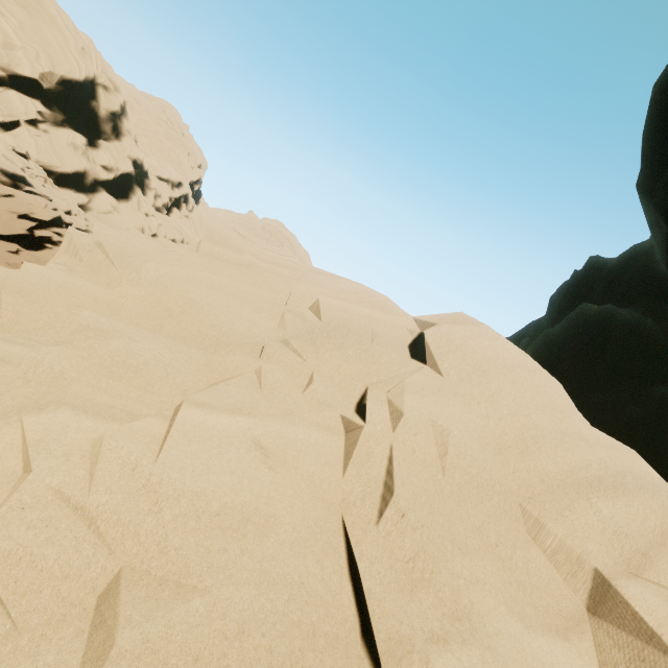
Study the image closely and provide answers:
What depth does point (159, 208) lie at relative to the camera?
125 ft

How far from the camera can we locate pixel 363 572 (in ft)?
6.48

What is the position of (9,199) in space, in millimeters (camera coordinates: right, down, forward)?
(-15184, -6284, 15648)

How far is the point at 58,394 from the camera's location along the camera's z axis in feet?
7.78

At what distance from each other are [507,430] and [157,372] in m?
3.22

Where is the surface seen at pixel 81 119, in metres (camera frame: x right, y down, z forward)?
(-18.83, -16.02, 24.95)

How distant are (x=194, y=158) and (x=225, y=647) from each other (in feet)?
202

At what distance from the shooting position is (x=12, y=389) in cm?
243

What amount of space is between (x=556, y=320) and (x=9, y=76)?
104ft

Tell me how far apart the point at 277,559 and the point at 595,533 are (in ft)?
8.27

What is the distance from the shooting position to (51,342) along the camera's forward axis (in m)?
3.45

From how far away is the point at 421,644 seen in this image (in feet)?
5.68

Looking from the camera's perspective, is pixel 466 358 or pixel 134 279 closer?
pixel 466 358

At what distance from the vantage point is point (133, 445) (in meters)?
2.00

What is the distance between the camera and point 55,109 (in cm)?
2172

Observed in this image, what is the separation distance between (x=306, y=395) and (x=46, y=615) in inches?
83.8

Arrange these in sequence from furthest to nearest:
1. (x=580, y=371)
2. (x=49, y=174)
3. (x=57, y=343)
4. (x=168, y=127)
1. (x=168, y=127)
2. (x=49, y=174)
3. (x=580, y=371)
4. (x=57, y=343)

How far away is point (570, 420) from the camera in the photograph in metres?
3.25

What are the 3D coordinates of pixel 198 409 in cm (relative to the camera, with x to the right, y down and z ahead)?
(-102, 57, 253)

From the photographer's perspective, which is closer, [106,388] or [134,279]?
[106,388]

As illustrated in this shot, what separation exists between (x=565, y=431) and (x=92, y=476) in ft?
12.1

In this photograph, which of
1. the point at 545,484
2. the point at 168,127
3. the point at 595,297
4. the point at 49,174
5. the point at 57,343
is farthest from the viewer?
the point at 168,127

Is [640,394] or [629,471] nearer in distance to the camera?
[629,471]
